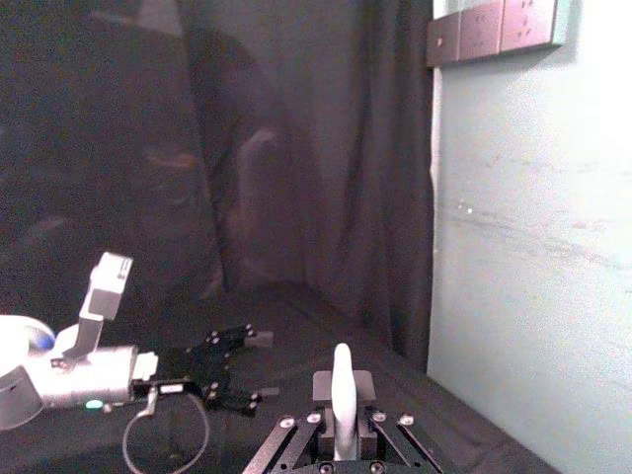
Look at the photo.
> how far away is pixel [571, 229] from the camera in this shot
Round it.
around 66 cm
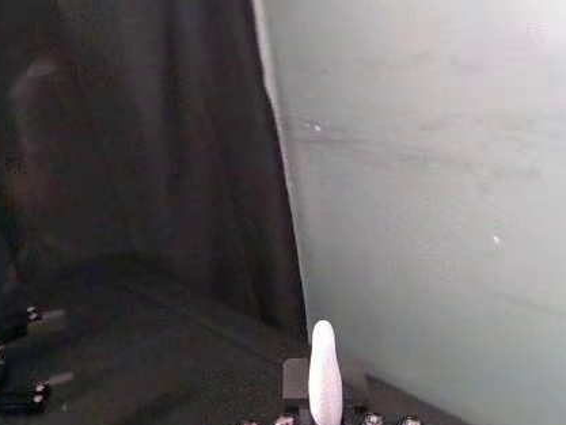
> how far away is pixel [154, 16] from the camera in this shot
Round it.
around 89 cm
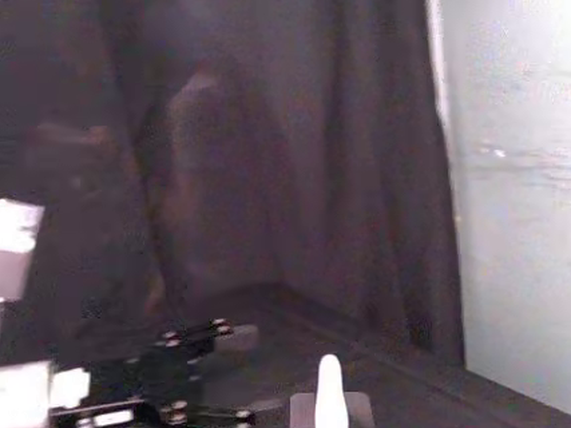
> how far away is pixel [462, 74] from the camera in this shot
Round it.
around 84 cm
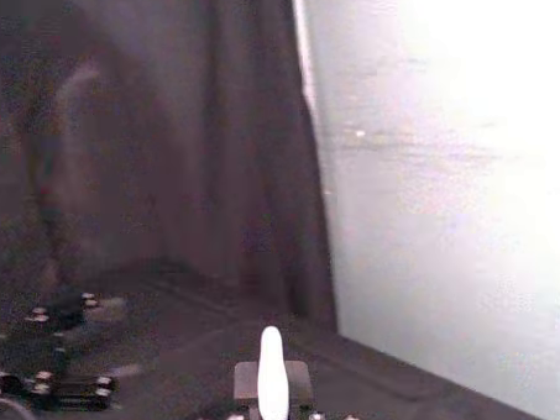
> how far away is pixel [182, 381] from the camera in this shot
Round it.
around 51 cm
